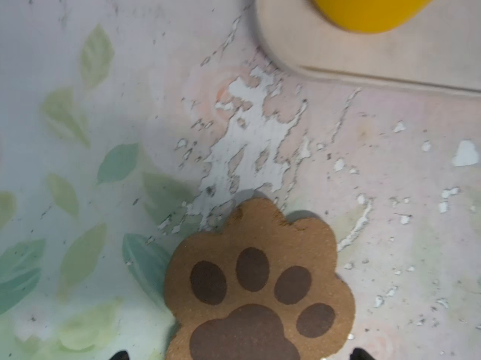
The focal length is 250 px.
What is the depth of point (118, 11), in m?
0.137
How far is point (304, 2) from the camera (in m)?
0.149
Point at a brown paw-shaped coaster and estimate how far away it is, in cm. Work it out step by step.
Pixel: (259, 300)
Opposite edges: (169, 308), (354, 309)
Apparent size = √((354 − 169)² + (309 − 308)²) = 185 px
Physical size ≈ 11.3 cm
Depth = focal length × physical size ÷ apparent size = 250 × 11.3 ÷ 185 = 15.3 cm
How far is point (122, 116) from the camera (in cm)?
14.0
